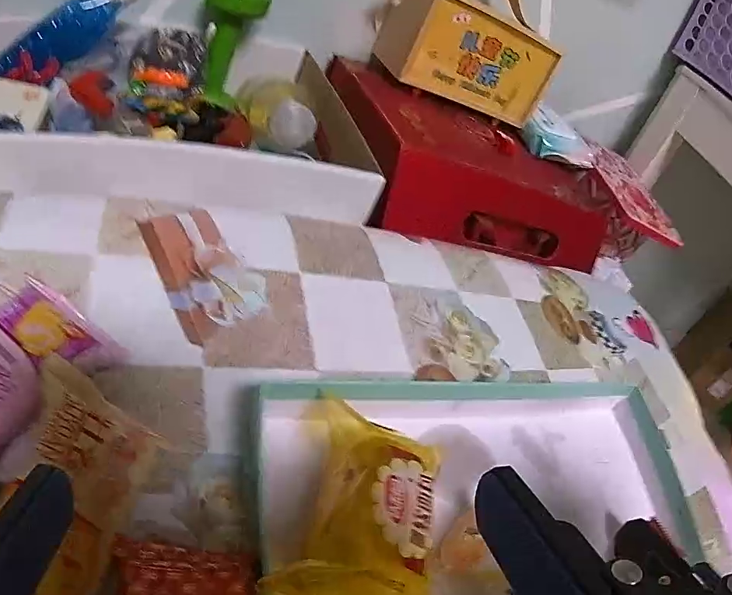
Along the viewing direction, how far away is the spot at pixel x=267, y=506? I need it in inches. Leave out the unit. 7.5
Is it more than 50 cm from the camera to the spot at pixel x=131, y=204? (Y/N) N.
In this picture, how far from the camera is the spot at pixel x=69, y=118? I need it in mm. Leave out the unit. 365
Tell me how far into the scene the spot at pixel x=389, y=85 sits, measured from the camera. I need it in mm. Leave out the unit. 539
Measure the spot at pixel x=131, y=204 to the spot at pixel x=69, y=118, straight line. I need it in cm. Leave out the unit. 19.3
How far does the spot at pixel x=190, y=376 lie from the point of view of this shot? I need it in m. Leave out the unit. 0.219
